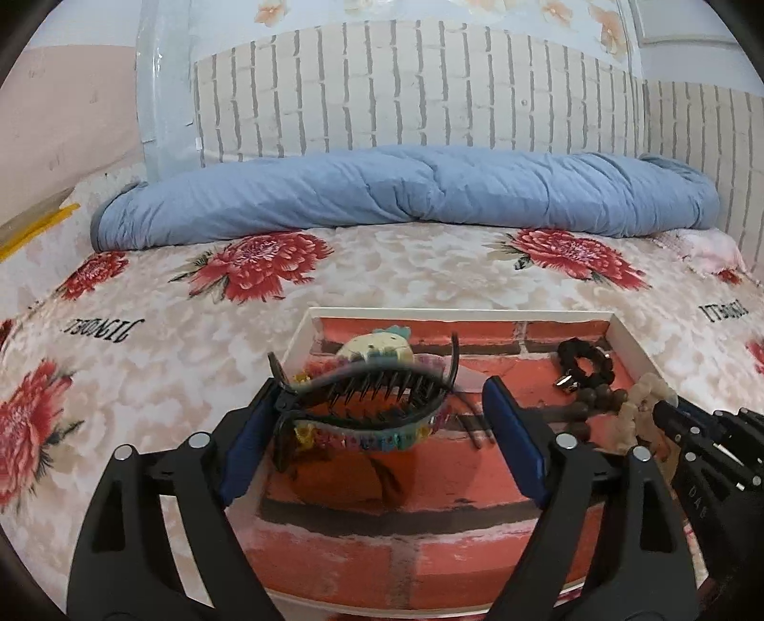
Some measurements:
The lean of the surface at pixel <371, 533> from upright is 89°.
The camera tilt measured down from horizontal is 33°.
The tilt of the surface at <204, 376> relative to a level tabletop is 0°.
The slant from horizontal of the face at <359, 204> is 86°.
